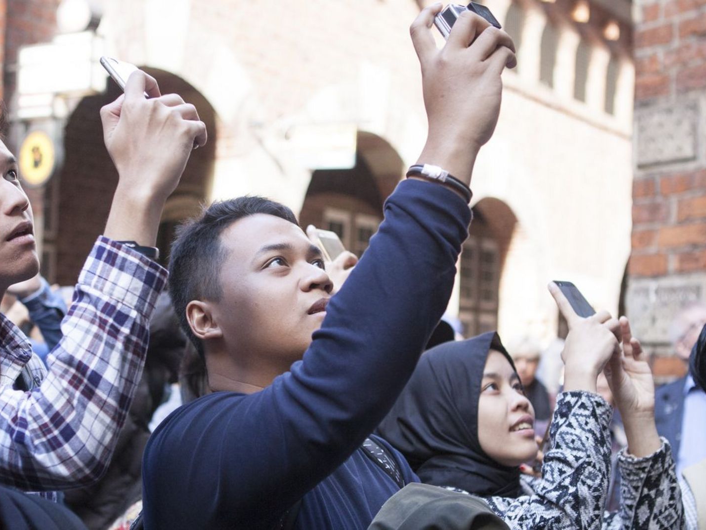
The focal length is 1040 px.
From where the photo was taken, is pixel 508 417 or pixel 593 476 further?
pixel 508 417

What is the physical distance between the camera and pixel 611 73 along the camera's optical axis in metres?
17.0

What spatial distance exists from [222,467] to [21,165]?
6.41m

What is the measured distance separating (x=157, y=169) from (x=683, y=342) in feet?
12.0

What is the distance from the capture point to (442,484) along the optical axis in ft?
8.76

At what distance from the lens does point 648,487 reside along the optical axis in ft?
7.85

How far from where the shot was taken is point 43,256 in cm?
898

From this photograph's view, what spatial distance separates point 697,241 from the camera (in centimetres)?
481

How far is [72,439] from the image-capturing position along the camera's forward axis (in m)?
1.56

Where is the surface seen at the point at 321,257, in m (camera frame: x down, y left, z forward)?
(-0.02, 0.06, 2.14)

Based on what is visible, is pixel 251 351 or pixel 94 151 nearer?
pixel 251 351

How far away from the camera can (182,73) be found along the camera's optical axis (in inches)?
347

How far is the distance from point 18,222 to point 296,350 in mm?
554

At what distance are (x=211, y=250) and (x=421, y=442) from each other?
1.03m

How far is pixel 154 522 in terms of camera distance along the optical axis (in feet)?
5.58

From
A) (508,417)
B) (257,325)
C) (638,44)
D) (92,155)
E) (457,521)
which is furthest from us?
(92,155)

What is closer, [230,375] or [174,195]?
[230,375]

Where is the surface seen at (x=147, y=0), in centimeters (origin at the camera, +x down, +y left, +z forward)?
(-218, 169, 849)

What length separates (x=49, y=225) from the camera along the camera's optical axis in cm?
926

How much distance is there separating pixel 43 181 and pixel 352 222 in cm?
642

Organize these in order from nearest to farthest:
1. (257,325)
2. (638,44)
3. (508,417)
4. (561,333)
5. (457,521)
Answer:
1. (457,521)
2. (257,325)
3. (508,417)
4. (638,44)
5. (561,333)

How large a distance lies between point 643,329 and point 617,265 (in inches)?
472

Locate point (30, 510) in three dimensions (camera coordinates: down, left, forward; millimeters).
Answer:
(361, 473, 1497)
